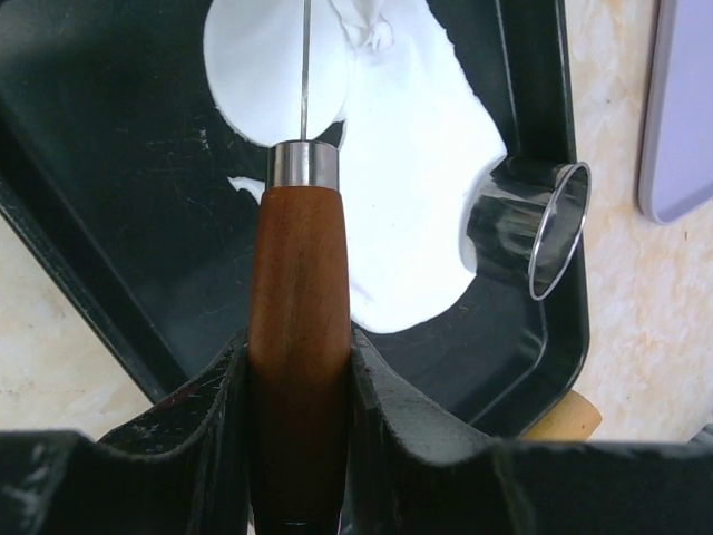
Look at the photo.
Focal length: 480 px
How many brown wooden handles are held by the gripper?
One
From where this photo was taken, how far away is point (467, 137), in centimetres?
Approximately 23.9 cm.
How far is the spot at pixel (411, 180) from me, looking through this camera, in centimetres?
Approximately 23.0 cm.
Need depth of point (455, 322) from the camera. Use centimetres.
Approximately 29.2 cm.
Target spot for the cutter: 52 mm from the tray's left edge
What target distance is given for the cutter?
The target given is 52 mm from the tray's left edge.
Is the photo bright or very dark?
Bright
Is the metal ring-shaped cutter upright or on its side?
On its side
